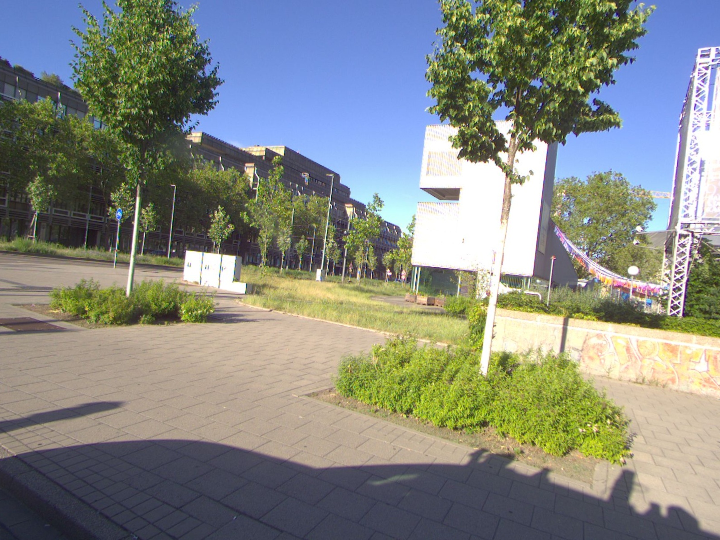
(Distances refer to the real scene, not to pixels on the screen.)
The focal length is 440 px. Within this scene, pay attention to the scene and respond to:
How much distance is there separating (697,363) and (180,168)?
33.2 feet

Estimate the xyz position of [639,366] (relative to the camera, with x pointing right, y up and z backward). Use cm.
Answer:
(486, -161, -757)

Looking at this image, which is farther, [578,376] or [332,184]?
[332,184]

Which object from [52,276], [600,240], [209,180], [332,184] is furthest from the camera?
[209,180]

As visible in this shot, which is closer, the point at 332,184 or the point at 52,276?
the point at 52,276

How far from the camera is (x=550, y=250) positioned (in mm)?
36749

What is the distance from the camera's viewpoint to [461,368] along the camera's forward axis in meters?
5.90

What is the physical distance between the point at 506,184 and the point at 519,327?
416cm

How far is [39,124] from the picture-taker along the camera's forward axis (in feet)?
169

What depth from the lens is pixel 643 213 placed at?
66051mm

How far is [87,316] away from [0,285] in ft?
20.1

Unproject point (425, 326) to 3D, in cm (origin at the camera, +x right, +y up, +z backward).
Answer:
(181, -153, -1227)

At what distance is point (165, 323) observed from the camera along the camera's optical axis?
8.21 metres

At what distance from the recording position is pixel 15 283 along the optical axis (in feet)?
41.3

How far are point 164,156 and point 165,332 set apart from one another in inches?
142

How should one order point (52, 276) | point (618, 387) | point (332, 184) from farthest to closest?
1. point (332, 184)
2. point (52, 276)
3. point (618, 387)

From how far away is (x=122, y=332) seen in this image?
7.13 metres

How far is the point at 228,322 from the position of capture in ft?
30.0

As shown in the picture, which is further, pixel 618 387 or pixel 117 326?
pixel 117 326

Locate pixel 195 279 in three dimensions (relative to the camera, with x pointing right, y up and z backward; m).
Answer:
(-7.43, -0.42, -20.19)

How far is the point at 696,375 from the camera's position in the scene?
23.4 feet

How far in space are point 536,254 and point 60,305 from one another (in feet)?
96.3

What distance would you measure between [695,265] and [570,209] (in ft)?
230
